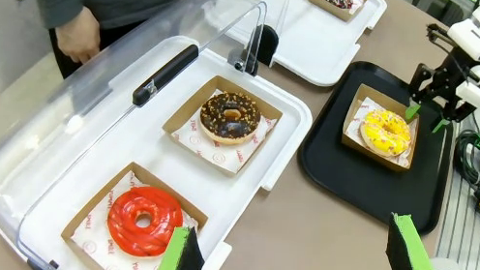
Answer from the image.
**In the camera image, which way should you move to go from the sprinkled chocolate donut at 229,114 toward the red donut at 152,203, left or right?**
Left.

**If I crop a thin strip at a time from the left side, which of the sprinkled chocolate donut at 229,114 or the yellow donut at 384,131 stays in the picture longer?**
The yellow donut.

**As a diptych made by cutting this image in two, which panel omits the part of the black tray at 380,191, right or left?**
Left.

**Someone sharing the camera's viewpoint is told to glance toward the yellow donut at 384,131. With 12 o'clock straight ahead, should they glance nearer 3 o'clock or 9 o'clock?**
3 o'clock.

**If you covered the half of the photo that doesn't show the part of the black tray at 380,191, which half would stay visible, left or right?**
Right.

